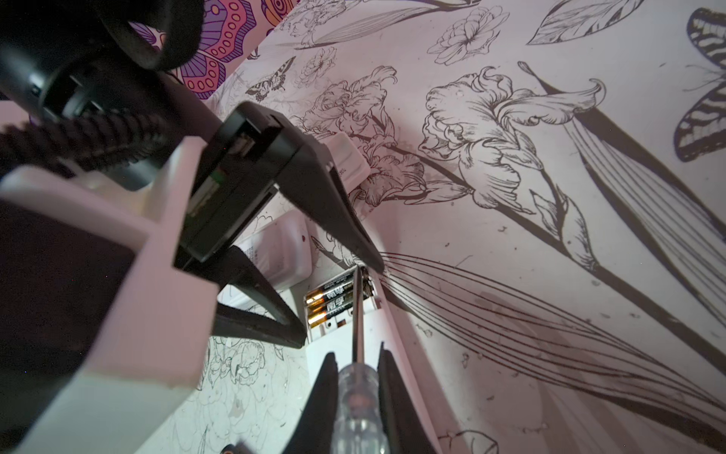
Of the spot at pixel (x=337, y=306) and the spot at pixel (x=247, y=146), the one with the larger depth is the spot at pixel (x=337, y=306).
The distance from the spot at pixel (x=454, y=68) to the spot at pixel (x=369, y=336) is 205 mm.
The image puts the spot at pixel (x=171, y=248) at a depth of 63 mm.
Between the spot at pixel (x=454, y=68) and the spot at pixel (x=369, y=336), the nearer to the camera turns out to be the spot at pixel (x=369, y=336).
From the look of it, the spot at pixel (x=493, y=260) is 139 mm from the camera.
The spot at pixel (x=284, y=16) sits 500 mm from the camera.
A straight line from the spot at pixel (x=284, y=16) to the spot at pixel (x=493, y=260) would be 578 mm long.
